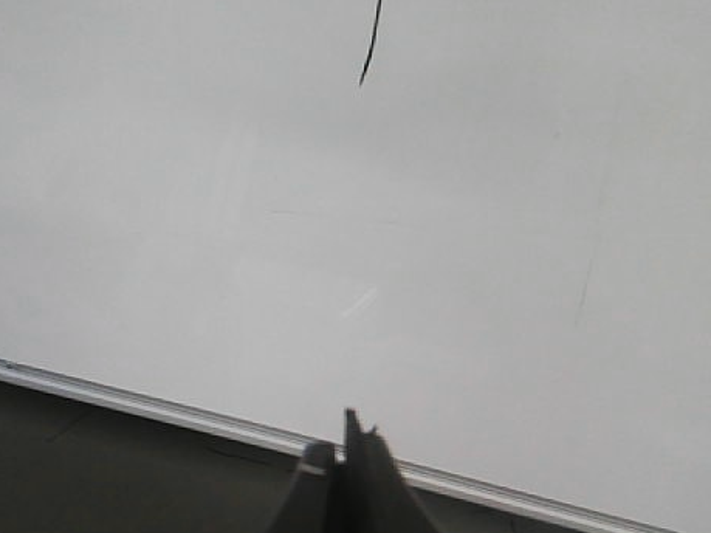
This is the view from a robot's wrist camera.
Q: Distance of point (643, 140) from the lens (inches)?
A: 15.0 inches.
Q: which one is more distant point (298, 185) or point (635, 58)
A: Point (298, 185).
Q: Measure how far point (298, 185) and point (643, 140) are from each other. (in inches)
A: 7.0 inches.
